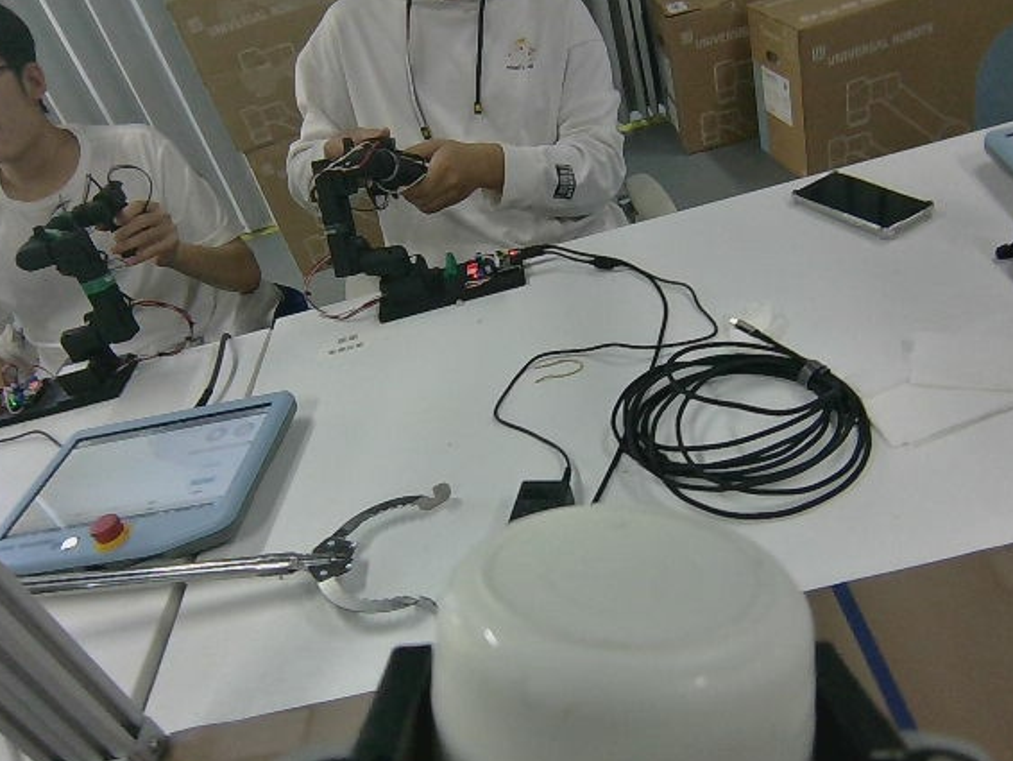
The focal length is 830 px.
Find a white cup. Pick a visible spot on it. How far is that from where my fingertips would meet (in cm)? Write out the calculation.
Where the fingertips would meet: pixel (610, 683), depth ≈ 16.0 cm
White cup: pixel (621, 643), depth ≈ 11.2 cm
Ahead = object depth - fingertip depth = 11.2 - 16.0 = -4.8 cm
Right of the fingertips ≈ -0.2 cm
Down from the fingertips ≈ -2.3 cm
Total distance = sqrt(ahead^2 + right^2 + down^2) = sqrt((-4.8)^2 + (-0.2)^2 + (-2.3)^2) = 5.3 cm
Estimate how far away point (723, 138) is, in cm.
296.5
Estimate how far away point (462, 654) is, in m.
0.120
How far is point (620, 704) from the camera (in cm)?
10.6
